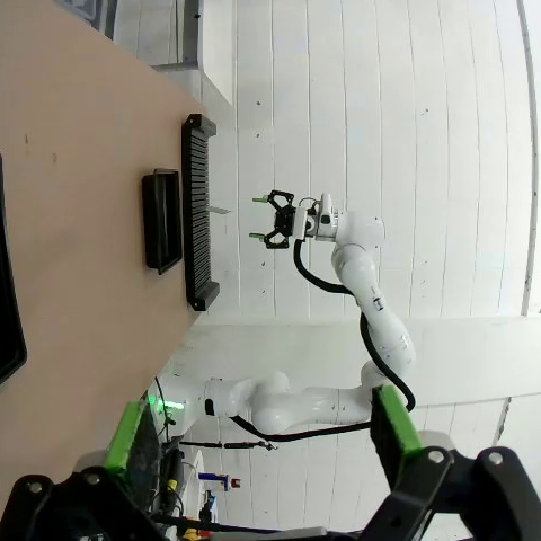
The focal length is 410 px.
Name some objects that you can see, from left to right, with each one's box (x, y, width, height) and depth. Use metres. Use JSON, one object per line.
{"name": "black plastic tray", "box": [142, 169, 41, 105], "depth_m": 0.737}
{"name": "black slotted rack", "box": [181, 114, 39, 197], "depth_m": 1.035}

